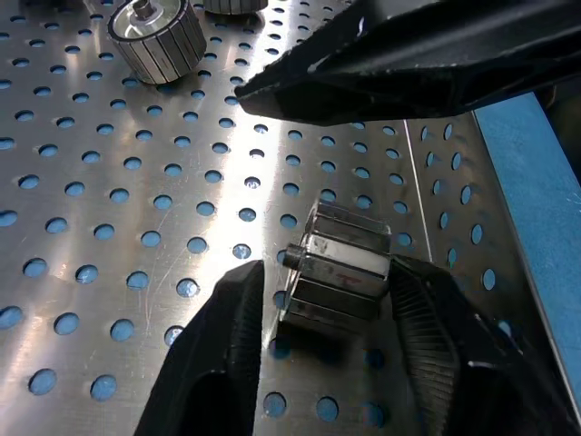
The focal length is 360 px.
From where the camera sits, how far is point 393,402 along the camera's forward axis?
0.104m

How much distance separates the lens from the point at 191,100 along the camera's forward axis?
165 mm

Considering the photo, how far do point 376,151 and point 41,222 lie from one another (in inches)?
5.34

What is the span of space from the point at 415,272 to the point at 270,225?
2.31 inches

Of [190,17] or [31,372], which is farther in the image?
[190,17]

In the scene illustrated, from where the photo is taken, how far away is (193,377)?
0.201ft

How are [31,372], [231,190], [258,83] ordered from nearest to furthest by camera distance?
[258,83] → [31,372] → [231,190]

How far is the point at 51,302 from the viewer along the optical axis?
0.111 m

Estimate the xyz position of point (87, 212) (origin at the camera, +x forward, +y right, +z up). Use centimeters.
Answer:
(12.9, -7.3, 0.4)

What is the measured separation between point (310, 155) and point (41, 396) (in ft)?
0.403

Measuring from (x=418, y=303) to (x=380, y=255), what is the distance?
2.2 centimetres

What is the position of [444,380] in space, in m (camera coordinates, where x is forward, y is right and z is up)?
(0.067, 0.029, -0.030)

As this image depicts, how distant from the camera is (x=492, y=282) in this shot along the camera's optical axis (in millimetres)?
112

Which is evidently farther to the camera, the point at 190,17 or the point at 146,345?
the point at 190,17

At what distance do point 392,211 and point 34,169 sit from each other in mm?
141

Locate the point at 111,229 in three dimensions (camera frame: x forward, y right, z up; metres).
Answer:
(0.128, -0.064, -0.003)

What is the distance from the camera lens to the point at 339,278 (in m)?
0.100

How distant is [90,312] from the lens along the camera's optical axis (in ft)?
0.363

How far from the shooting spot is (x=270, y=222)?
134 mm

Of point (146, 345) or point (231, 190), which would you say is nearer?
point (146, 345)

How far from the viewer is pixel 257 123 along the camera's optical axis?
0.160 meters

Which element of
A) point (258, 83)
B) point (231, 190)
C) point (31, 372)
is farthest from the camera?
point (231, 190)

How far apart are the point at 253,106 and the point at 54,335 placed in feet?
0.297
